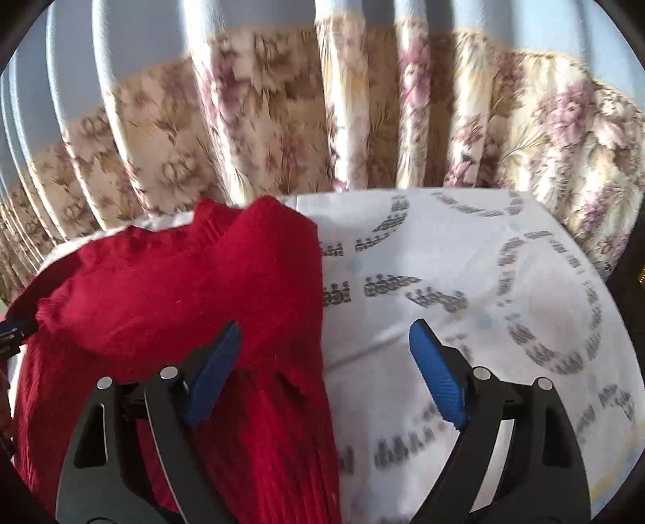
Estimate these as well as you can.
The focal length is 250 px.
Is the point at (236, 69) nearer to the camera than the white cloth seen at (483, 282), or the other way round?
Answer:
The white cloth seen at (483, 282).
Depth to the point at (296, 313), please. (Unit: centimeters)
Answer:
Roughly 15.4 cm.
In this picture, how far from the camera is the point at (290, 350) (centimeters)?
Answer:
Roughly 13.7 cm.
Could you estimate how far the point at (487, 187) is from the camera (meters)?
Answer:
Roughly 0.448 m.
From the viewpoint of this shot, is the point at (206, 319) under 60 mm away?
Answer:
No.
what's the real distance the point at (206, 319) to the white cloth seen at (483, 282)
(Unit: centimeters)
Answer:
Roughly 22.6 cm.
